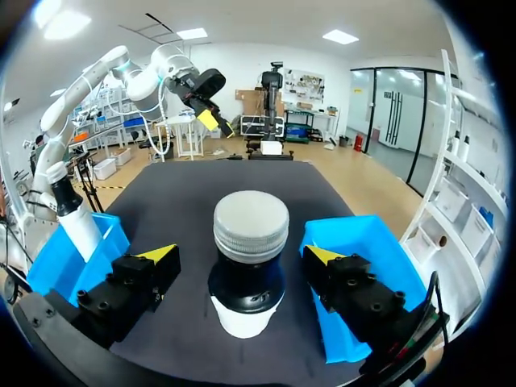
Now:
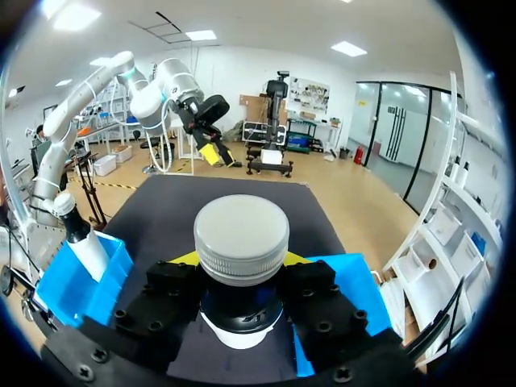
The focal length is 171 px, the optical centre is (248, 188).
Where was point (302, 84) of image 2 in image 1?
[297, 75]
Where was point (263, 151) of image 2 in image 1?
[262, 142]
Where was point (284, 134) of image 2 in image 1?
[282, 125]
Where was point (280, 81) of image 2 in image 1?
[275, 72]
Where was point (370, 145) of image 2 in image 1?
[369, 132]
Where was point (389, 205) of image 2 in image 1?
[393, 190]
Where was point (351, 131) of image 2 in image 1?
[349, 118]
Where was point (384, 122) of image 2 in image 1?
[382, 107]
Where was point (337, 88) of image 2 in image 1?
[332, 77]
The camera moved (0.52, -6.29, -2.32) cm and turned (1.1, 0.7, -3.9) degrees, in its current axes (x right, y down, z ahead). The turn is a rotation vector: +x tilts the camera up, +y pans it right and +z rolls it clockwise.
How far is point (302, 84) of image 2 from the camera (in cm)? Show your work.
Same point in image 1: (297, 75)
Lens distortion: too large to triangulate
Depth ≈ 352.5 cm
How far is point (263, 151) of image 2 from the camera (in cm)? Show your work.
Same point in image 1: (262, 142)
Lens distortion: small
Without the rotation = (262, 142) rotated by (-1.1, -0.7, 3.9) degrees = (263, 147)
Parallax in y = 147 - 151 = -4 px, too small to triangulate
Depth ≈ 248.0 cm
